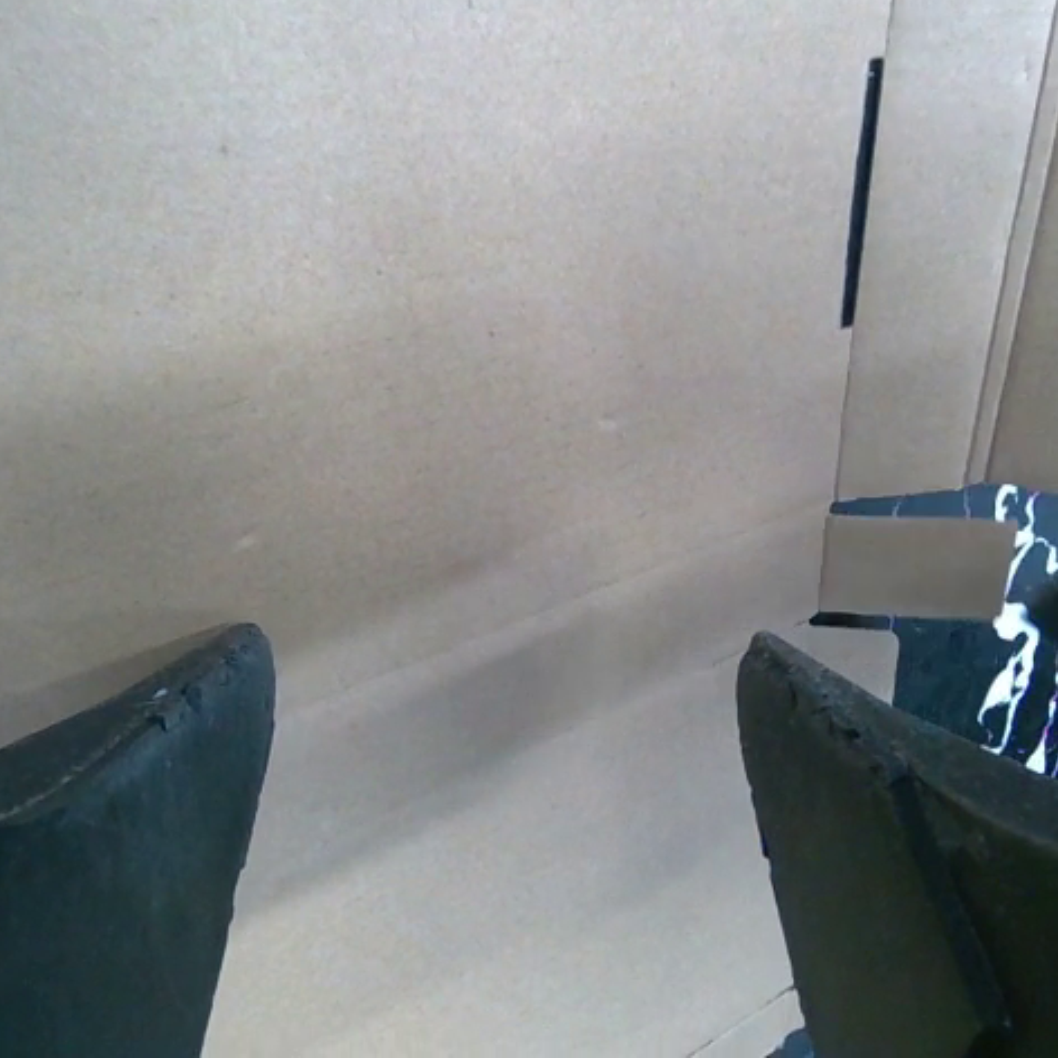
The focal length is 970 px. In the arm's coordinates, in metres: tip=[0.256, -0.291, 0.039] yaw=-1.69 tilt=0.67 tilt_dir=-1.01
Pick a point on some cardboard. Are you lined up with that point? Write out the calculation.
Cardboard: pixel (1052, 229)
Spot straight below the gripper: (434, 582)
Offset right in the image ≈ 0.126 m
Offset up in the image ≈ 0.051 m
Image right, in the arm's axes = (cos(yaw), sin(yaw)) = (cos(-1.69), sin(-1.69)) = (-0.119, -0.993)
Image up, in the arm's axes = (-sin(yaw), cos(yaw)) = (0.993, -0.119)
Move = offset right × image right + offset up × image up = 0.126 × (-0.119, -0.993) + 0.051 × (0.993, -0.119) = (0.036, -0.131) m
New position = tip + move = (0.256, -0.291) + (0.036, -0.131) = (0.292, -0.422) m
Distance to move = √(0.036² + (-0.131)²) = 0.136 m
Lined up (within 0.02 m)? 0.136 ≥ 0.02, so no
